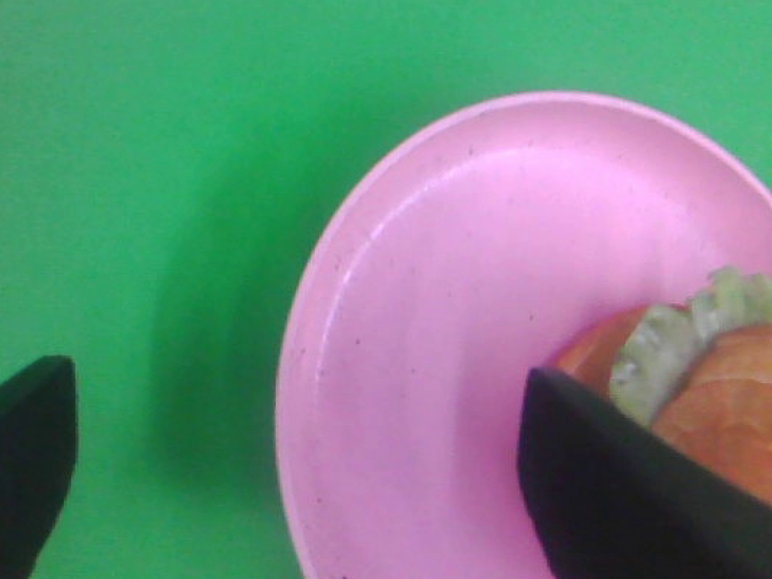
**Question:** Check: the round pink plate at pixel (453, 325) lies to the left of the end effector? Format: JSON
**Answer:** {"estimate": false}

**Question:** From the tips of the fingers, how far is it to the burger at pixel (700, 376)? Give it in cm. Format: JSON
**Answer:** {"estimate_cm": 13.5}

